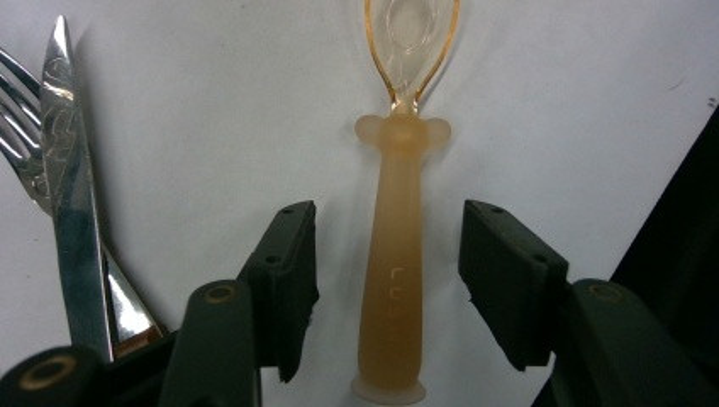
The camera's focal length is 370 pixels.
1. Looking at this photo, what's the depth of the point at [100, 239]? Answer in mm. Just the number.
112
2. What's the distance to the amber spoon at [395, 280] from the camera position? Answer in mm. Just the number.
101
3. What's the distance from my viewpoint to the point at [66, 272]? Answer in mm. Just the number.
109
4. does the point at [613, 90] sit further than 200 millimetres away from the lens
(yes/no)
No.
